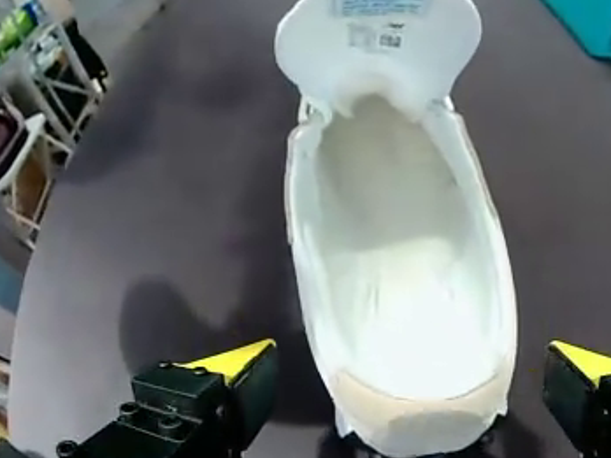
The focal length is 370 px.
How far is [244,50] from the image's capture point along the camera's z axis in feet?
1.375

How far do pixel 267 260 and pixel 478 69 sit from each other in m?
0.268

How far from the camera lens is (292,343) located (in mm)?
223

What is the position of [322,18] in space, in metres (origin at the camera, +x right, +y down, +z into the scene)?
(0.002, -0.075, 0.118)

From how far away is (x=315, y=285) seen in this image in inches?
5.29

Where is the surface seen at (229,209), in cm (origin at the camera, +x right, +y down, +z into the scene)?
(-6.1, -1.5, 28.9)

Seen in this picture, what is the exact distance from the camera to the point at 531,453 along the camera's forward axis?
0.493 feet

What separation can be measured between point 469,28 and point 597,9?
0.325 metres

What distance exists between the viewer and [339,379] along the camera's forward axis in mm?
112

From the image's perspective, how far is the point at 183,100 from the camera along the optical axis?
0.390 meters

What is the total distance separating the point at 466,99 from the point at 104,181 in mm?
371

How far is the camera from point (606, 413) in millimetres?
54

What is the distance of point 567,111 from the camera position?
0.259m

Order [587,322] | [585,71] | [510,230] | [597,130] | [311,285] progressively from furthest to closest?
1. [585,71]
2. [597,130]
3. [510,230]
4. [587,322]
5. [311,285]

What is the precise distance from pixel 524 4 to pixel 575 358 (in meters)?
0.500

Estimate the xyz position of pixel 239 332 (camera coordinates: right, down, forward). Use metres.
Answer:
(-0.046, 0.067, 0.235)

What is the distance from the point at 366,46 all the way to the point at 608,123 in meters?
0.271

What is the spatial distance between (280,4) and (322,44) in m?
0.436

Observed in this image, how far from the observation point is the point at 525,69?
0.298 metres

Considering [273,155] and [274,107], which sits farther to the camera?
[274,107]

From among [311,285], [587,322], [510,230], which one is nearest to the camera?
[311,285]

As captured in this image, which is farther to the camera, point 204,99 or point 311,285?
point 204,99

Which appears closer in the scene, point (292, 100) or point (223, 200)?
point (223, 200)
